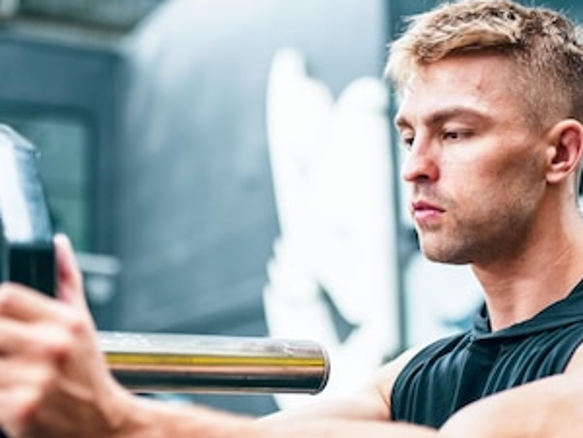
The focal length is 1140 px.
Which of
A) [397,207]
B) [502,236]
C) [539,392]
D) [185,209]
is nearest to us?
[539,392]

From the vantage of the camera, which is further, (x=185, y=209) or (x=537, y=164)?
(x=185, y=209)

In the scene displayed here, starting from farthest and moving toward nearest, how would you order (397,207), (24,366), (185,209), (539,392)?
1. (185,209)
2. (397,207)
3. (539,392)
4. (24,366)

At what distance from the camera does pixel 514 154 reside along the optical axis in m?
1.38

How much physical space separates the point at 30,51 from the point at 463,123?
27.4 feet

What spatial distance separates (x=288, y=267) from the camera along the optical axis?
6724 millimetres

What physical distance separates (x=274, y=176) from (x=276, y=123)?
33 cm

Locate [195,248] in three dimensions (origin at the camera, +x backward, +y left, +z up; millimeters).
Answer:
(-8172, 686, -209)

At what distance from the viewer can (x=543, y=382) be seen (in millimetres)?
945

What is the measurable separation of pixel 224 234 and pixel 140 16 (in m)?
4.96

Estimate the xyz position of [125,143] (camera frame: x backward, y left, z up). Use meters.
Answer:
(-9.56, 1.38, 0.63)

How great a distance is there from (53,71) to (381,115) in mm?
4276

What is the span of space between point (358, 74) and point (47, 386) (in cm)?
558

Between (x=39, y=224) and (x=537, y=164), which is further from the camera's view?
(x=537, y=164)

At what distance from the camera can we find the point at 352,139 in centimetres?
613

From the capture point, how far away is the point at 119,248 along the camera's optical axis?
31.3 ft

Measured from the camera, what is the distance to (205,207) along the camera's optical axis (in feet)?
26.5

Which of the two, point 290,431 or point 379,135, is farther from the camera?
point 379,135

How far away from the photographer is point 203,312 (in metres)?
7.95

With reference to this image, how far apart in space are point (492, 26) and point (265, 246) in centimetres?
574

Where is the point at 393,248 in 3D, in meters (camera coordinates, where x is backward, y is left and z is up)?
(-5.78, -0.52, -0.15)

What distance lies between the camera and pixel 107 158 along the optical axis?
31.8ft

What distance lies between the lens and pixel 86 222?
9603mm
